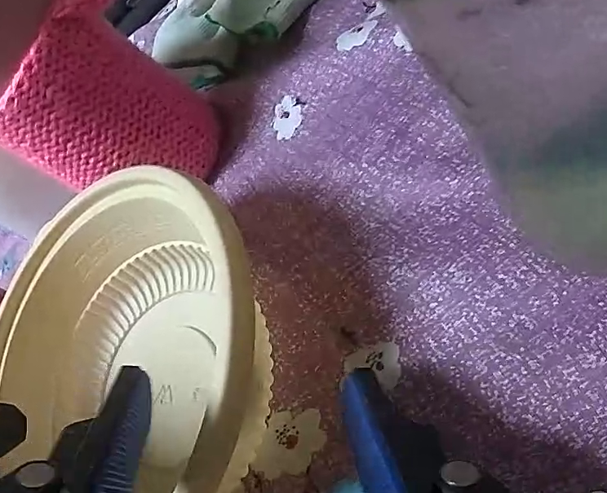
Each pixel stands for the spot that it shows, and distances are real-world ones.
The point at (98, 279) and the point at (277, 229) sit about 7.7 centimetres from each other.
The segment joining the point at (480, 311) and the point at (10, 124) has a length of 18.7 centimetres.
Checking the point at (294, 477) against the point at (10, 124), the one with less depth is the point at (294, 477).
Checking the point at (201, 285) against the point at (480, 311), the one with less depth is the point at (480, 311).
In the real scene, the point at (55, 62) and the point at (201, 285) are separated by 10.6 centimetres, point to point.
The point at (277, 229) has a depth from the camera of 19.8 centimetres.
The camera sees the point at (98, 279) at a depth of 19.6 centimetres.
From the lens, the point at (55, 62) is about 17.1 centimetres away.
